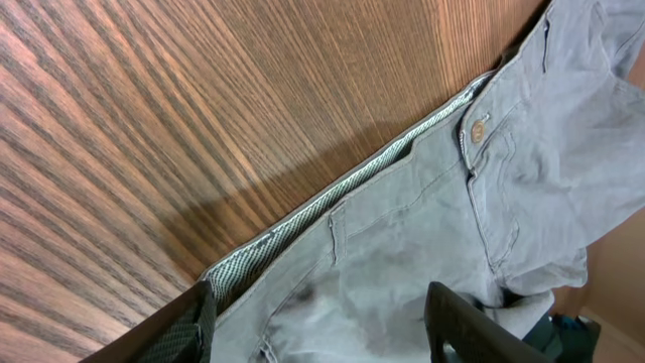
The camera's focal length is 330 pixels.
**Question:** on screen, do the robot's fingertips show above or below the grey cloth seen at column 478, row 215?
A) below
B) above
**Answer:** A)

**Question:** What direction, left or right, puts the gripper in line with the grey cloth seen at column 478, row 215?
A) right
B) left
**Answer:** A)

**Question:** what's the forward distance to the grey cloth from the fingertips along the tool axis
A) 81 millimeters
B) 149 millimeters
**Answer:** B)

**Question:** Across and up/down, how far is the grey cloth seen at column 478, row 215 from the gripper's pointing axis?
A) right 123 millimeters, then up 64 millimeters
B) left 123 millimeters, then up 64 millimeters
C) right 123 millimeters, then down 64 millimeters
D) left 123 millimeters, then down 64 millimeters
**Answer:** C)

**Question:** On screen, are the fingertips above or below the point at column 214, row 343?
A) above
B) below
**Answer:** A)

